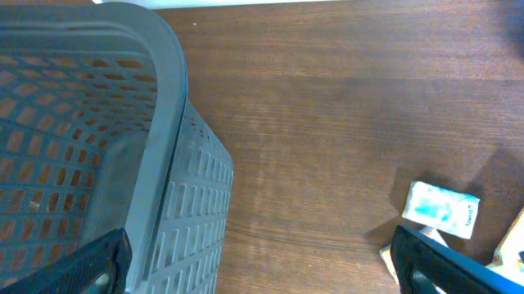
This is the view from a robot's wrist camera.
In the gripper's forward direction, the gap from the tips to the grey basket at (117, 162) measures thirty-two centimetres.
I need to move sideways to line up with the grey basket, and the move is twenty-five centimetres to the left.
